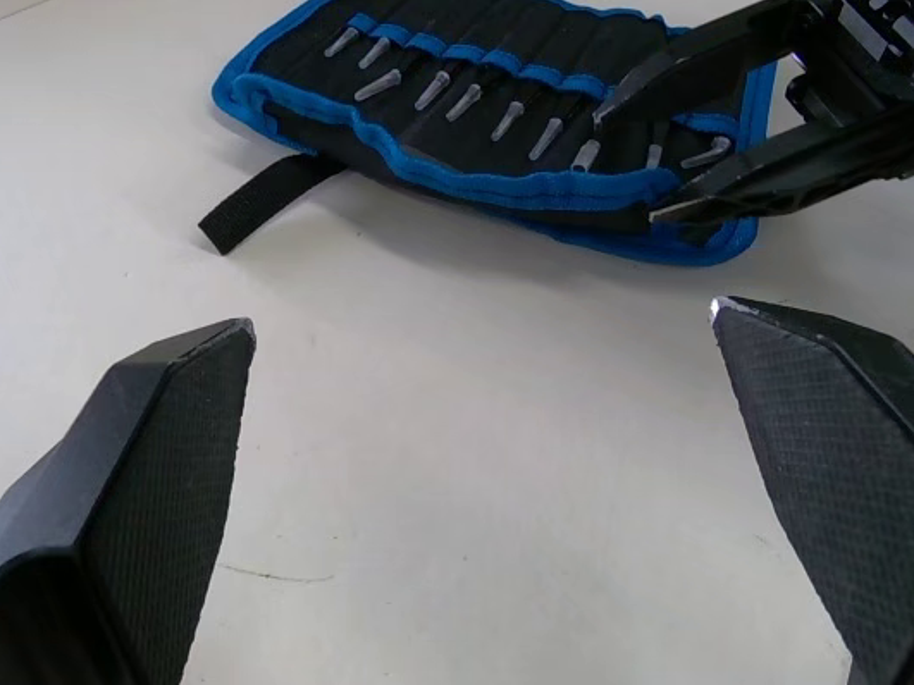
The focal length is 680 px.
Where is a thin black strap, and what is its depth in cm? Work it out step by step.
Location: (293, 176)
Edge pixels: (256, 175), (281, 210)
Apparent size = √((281 - 256)² + (210 - 175)²) = 43 px
True size ≈ 1.5 cm
Distance = focal length × true size / apparent size = 680 × 1.5 / 43 = 23.7 cm
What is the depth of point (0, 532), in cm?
5.7
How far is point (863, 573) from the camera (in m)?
0.067
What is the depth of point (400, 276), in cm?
20.5
